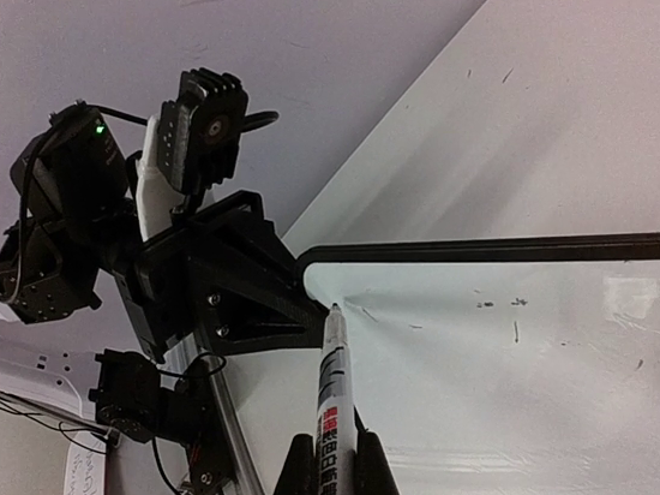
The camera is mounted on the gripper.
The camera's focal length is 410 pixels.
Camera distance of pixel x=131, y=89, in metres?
In this image, the depth of pixel x=131, y=89 is roughly 0.445 metres.
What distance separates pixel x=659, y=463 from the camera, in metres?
From the lens, pixel x=659, y=463 is about 0.170 metres away.
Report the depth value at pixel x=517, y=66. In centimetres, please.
The camera sees pixel x=517, y=66 at a depth of 42.4 centimetres.
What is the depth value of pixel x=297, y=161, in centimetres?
The distance between the lens and pixel x=297, y=161 is 57.6 centimetres.
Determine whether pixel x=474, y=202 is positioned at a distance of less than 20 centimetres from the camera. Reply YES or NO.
NO
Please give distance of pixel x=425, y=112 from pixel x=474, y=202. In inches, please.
The 3D distance between pixel x=425, y=112 and pixel x=474, y=202 comes to 7.1 inches.
